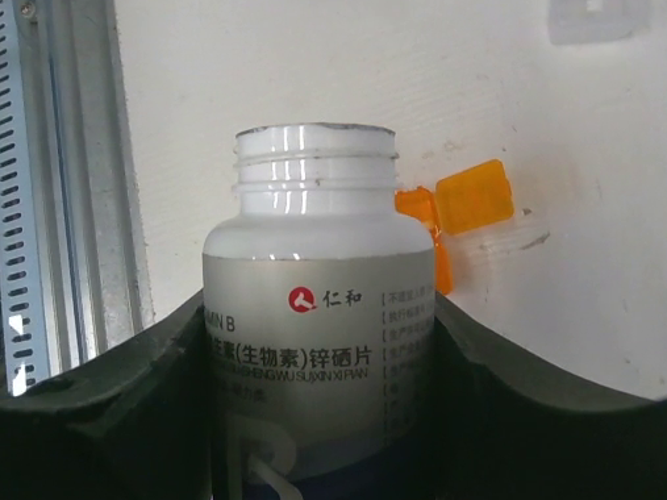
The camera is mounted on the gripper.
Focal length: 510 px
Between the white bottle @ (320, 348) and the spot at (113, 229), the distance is 0.292m.
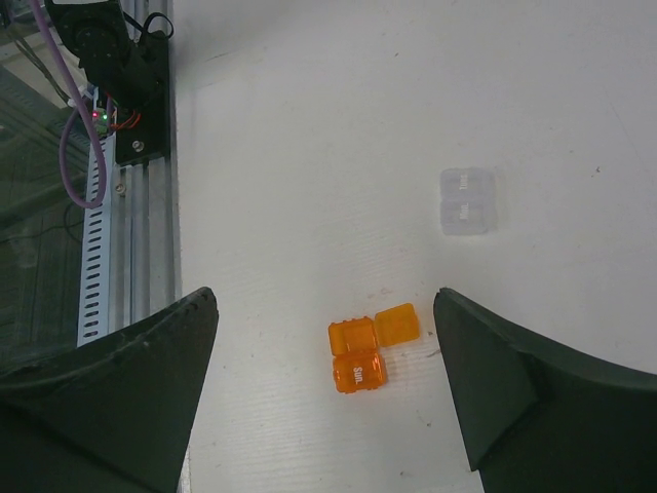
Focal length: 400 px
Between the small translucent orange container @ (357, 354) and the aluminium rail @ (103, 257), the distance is 0.316m.
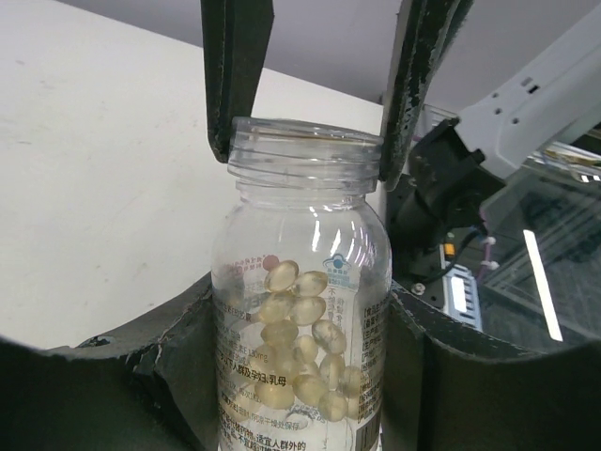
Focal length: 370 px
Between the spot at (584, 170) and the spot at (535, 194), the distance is 0.162m.
